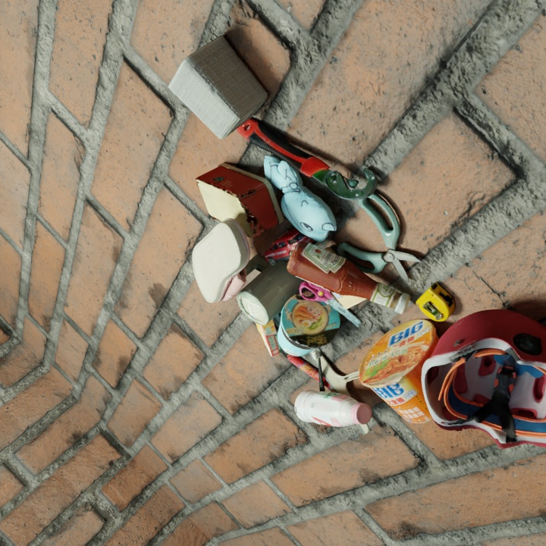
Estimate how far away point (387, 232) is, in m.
1.095
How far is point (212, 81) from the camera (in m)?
1.019
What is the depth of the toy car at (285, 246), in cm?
122.7
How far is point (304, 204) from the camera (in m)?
1.113
